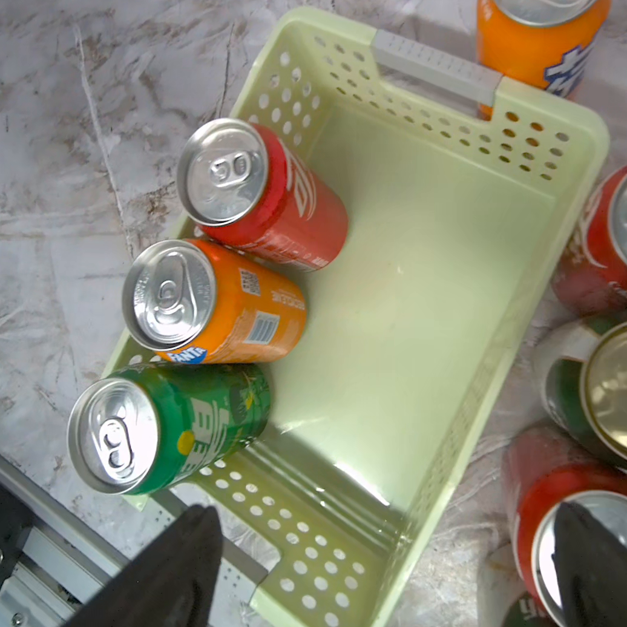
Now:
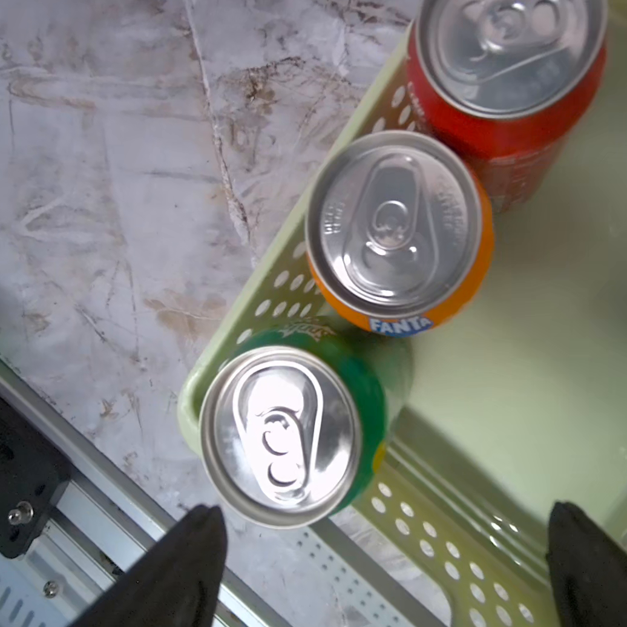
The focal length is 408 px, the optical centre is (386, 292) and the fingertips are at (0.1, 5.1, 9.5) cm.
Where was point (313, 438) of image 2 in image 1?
[134, 434]
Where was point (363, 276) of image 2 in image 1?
[158, 328]
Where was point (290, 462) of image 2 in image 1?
[121, 451]
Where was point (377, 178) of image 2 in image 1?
[161, 268]
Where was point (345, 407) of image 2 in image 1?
[150, 409]
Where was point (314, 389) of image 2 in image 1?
[134, 402]
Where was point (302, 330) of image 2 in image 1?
[134, 368]
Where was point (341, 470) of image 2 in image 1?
[149, 451]
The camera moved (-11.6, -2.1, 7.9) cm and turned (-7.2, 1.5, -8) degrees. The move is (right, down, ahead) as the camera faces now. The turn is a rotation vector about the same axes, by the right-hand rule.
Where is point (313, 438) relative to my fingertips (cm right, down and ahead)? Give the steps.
Same point in image 1: (134, 434)
Lens distortion: small
Without the rotation = (134, 434) rotated by (7.2, -1.5, 8) degrees = (113, 345)
Shift in x = 113 - 313 = -200 px
Pixels from centre = 113 - 386 = -273 px
Depth = (focal length × move right - pixels from centre × move ahead) / shift = (408 × (-11.6) - (-273) × 7.9) / (-200) = (-4732.8 - (-2156.7)) / (-200) = -2576.1 / (-200) = 12.9 cm
Right of the camera ≈ -2.3 cm
Down from the camera ≈ 4.3 cm
From the fingertips = (right, down, depth) - fingertips = (-2.3, 4.3, 12.9) - (0.1, 5.1, 9.5) = (-2.4, -0.8, 3.4) cm
Would the fingertips close on that exact spot? no
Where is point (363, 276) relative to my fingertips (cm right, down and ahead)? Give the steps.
Same point in image 1: (158, 328)
Lens distortion: small
Without the rotation = (158, 328) rotated by (7.2, -1.5, 8) degrees = (144, 244)
Shift in x = 144 - 363 = -219 px
Pixels from centre = 144 - 386 = -242 px
Depth = (focal length × move right - pixels from centre × move ahead) / shift = (408 × (-11.6) - (-242) × 7.9) / (-219) = (-4732.8 - (-1911.8)) / (-219) = -2821 / (-219) = 12.9 cm
Right of the camera = (x - centre x) × depth / focal length = (363 - 386) × 12.9 / 408 = -0.7 cm
Down from the camera = (y - centre y) × depth / focal length = (276 - 292) × 12.9 / 408 = -0.5 cm
From the fingertips = (right, down, depth) - fingertips = (-0.7, -0.5, 12.9) - (0.1, 5.1, 9.5) = (-0.8, -5.6, 3.4) cm
Would the fingertips close on that exact spot? no
